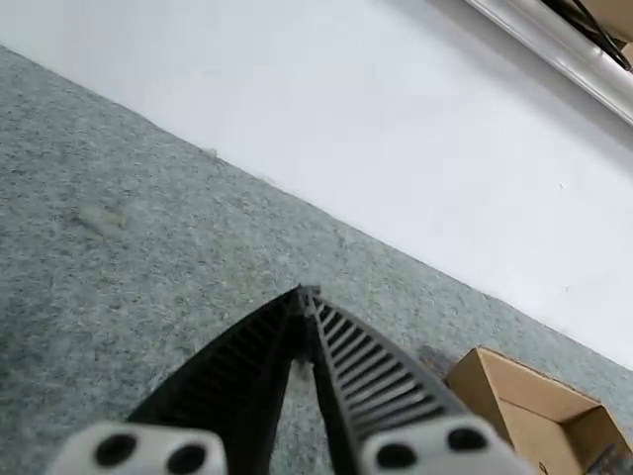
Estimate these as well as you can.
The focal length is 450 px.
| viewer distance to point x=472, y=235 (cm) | 51.5 |
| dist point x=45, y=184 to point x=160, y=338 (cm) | 13.9 |
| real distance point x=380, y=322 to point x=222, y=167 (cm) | 21.6 |
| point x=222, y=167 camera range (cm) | 44.6 |
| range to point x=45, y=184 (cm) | 30.0 |
